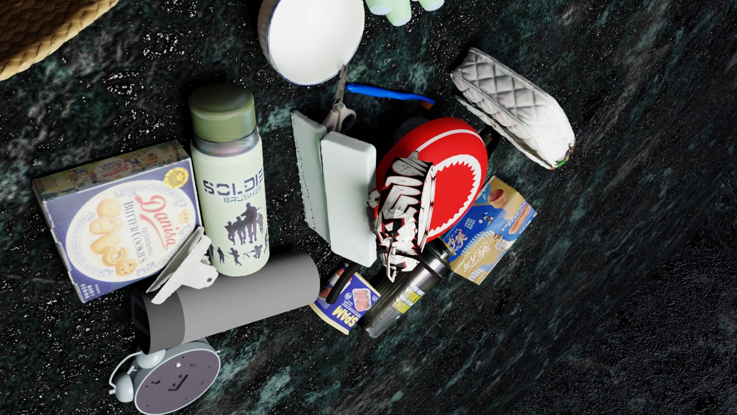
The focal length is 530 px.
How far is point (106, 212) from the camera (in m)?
0.547
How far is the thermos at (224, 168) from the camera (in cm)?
60.8
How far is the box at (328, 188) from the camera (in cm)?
68.0
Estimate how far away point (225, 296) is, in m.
0.666
